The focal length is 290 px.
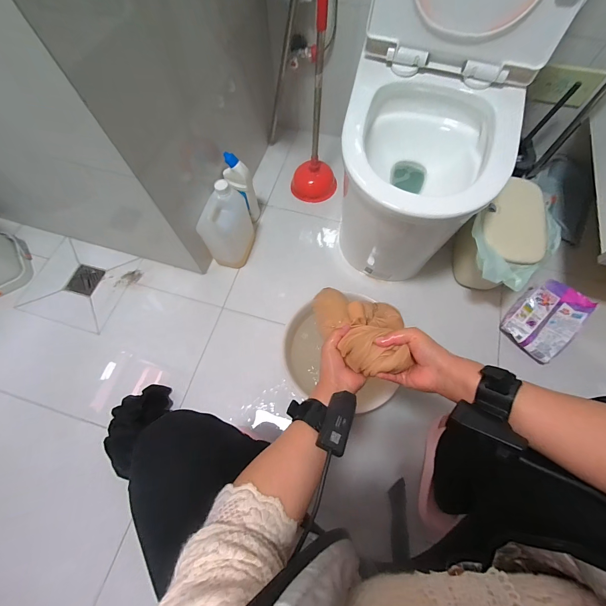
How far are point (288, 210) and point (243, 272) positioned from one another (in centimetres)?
29.0

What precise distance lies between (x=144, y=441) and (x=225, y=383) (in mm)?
225

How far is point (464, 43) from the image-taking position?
2.002 ft

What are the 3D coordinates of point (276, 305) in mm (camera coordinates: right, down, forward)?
(-80, 7, 887)

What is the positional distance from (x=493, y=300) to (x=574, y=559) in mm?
827

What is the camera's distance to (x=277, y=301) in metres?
0.893

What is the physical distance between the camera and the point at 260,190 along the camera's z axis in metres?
1.074

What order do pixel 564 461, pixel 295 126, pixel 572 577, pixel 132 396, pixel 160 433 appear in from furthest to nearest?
pixel 295 126 → pixel 132 396 → pixel 160 433 → pixel 564 461 → pixel 572 577

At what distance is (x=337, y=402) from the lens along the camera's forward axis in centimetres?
37.0

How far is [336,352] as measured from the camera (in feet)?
1.477

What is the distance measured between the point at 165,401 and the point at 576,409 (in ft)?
2.631

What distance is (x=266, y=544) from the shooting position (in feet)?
0.866

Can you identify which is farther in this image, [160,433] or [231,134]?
[231,134]

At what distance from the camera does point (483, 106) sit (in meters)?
0.669

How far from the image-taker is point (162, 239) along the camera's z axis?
96.2 centimetres

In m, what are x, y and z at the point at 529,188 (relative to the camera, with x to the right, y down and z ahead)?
(0.563, -0.285, 0.732)

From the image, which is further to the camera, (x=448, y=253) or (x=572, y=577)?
(x=448, y=253)

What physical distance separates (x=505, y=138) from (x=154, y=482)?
3.395ft

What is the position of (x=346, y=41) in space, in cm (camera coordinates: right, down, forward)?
(12.7, -76.2, 85.8)

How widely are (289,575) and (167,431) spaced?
2.009 ft

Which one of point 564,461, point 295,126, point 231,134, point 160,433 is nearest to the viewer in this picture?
point 564,461

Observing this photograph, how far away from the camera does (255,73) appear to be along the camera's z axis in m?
0.993

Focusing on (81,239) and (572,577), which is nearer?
(572,577)
